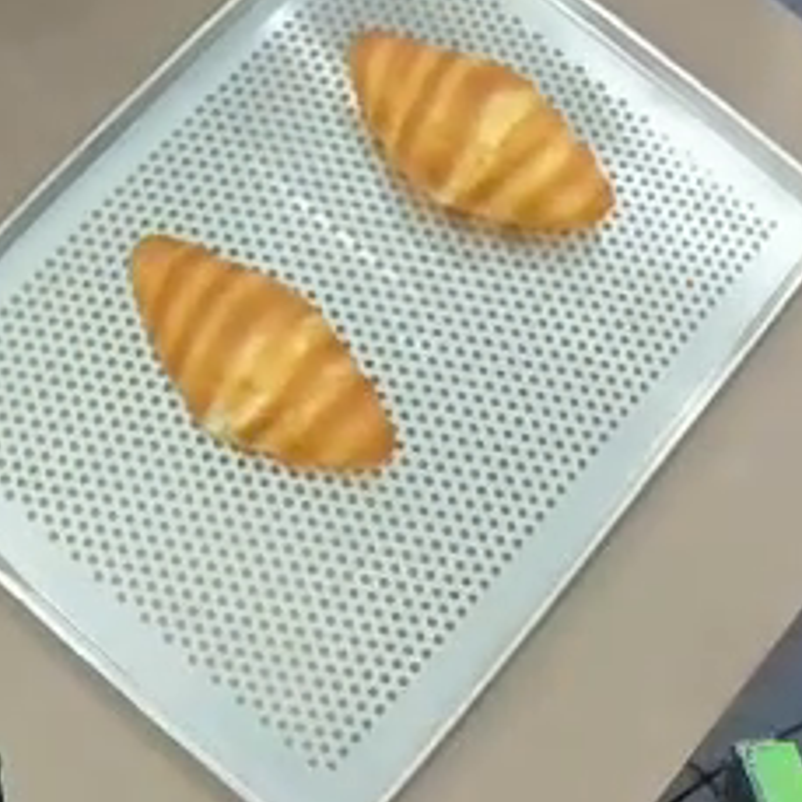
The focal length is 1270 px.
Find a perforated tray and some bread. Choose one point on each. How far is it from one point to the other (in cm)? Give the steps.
Perforated tray: pixel (306, 621), depth ≈ 55.8 cm
Bread: pixel (267, 376), depth ≈ 53.7 cm
Offset in the image plane ≈ 10.9 cm
Depth offset = 55.8 - 53.7 = 2.1 cm
Straight-line distance = √(offset in the image plane² + depth offset²) = √(10.9² + 2.1²) = 11.1 cm
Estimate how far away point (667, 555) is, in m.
0.575
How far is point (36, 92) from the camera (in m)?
0.610
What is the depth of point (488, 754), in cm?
55.0
